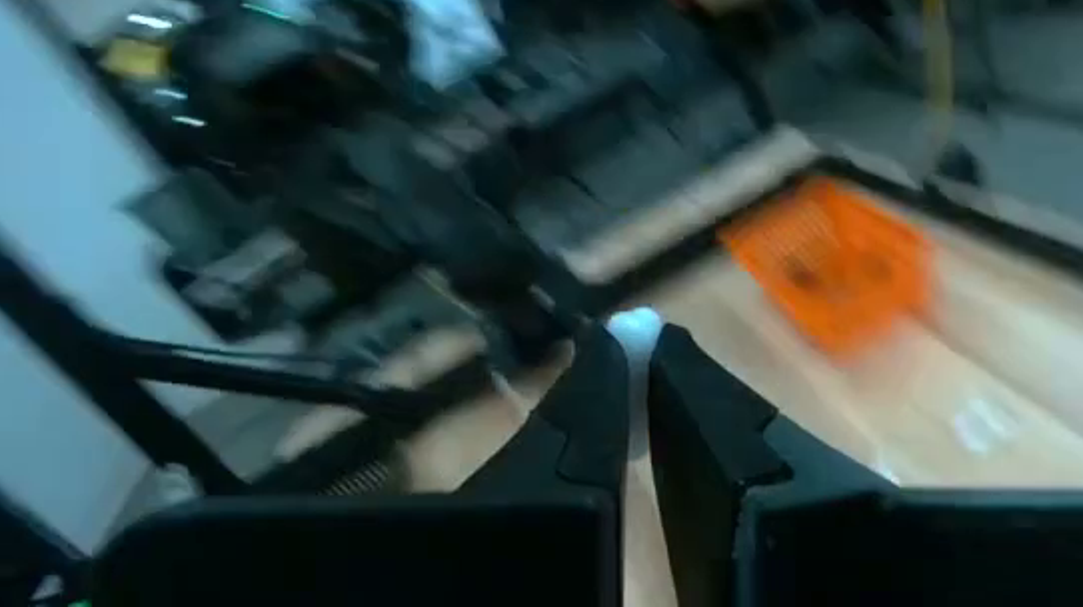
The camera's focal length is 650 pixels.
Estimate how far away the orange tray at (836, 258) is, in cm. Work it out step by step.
Actual span ≈ 11.8 cm
Opposite edges: (781, 306), (884, 212)
Span in the image = sqrt((884 - 781)^2 + (306 - 212)^2) = 139 px
Depth = focal length * actual span / span in the image = 650 * 11.8 / 139 = 55.2 cm
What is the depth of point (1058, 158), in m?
1.936
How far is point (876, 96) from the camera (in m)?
2.864
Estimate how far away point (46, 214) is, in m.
2.687
